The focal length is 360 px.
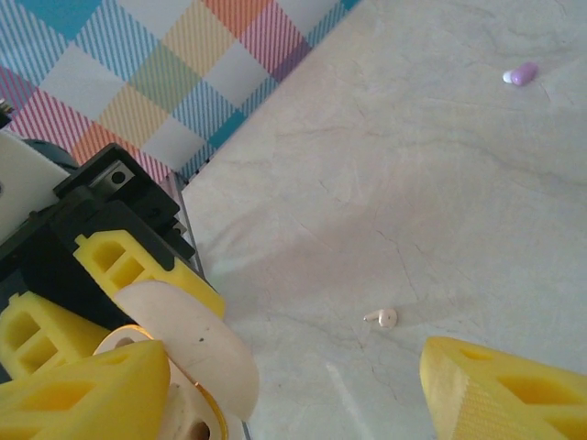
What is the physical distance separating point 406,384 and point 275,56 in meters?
0.567

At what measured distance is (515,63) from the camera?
35.2 centimetres

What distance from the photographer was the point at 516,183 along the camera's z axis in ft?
1.000

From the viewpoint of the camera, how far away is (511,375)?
6.9cm

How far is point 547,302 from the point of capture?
258 millimetres

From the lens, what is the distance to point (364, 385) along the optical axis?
313mm

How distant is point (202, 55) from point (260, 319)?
1.451 ft

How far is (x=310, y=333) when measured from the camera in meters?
0.368

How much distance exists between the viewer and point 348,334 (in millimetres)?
343

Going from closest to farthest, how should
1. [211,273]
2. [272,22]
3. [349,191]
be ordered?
[349,191]
[211,273]
[272,22]

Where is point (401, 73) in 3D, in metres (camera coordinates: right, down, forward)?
(0.137, -0.181, 0.440)

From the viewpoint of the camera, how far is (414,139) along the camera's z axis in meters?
0.389

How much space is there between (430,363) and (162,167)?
0.685m

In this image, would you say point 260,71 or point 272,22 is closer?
point 272,22

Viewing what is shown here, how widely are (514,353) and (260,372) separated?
0.788 feet

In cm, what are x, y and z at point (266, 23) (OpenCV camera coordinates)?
(-3.8, -33.3, 60.1)

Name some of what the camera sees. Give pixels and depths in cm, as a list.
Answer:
- cream-white earbud [386,317]: 31.7 cm

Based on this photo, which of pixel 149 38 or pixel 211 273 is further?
pixel 149 38
